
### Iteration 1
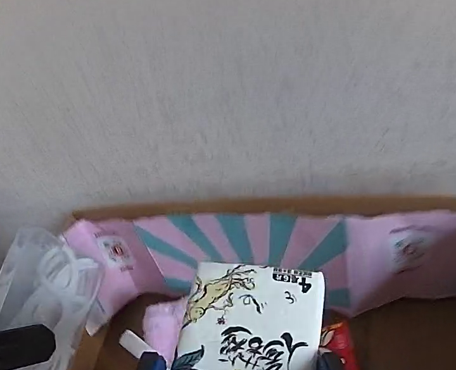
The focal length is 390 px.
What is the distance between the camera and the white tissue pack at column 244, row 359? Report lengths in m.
0.105 m.

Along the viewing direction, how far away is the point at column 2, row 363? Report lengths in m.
0.151 m.

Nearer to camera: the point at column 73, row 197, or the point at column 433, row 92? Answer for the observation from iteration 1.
The point at column 433, row 92.


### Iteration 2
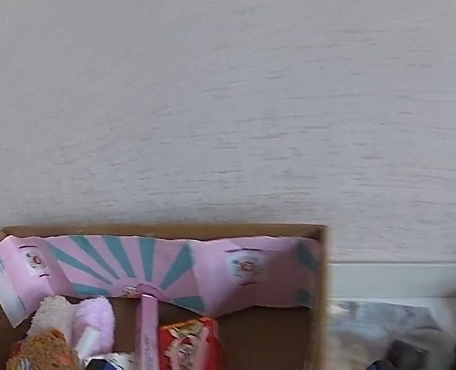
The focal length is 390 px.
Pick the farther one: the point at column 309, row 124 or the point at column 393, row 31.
The point at column 309, row 124.

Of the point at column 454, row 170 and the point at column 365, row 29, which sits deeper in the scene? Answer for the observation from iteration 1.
The point at column 454, row 170.

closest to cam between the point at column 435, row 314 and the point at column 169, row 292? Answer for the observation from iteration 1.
The point at column 435, row 314.

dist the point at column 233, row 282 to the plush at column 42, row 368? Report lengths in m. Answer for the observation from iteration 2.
0.159 m.

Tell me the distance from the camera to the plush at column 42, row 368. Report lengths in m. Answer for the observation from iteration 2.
0.233 m.

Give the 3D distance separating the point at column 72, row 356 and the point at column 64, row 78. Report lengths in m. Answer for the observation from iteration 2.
0.197 m.

